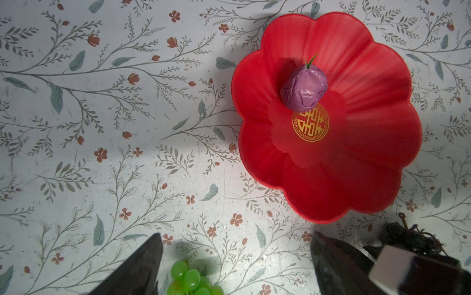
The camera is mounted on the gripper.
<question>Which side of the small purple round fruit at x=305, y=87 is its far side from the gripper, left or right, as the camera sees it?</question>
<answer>right</answer>
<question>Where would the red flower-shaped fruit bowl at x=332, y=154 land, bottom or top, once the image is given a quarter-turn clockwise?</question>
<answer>bottom</answer>
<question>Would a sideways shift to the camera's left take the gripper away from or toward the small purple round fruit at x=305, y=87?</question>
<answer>away from</answer>
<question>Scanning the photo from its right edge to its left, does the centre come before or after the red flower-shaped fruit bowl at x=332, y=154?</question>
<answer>after</answer>
